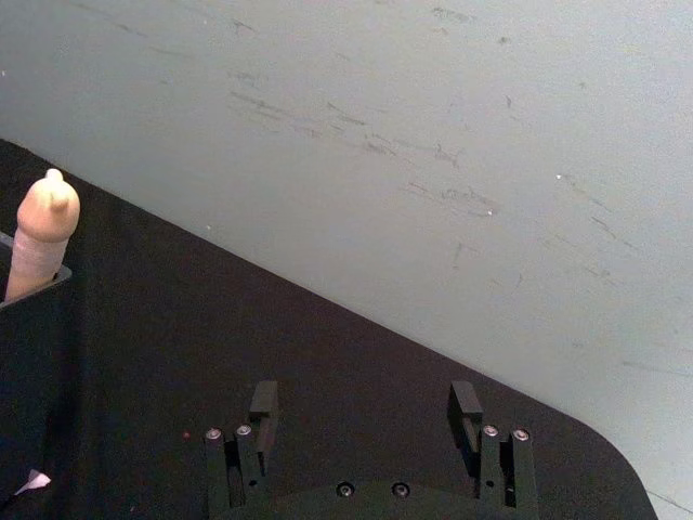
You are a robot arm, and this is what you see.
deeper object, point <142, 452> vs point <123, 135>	point <123, 135>
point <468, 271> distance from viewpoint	40.7 cm
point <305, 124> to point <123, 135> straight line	21.3 cm
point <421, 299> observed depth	43.0 cm
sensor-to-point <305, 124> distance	40.1 cm
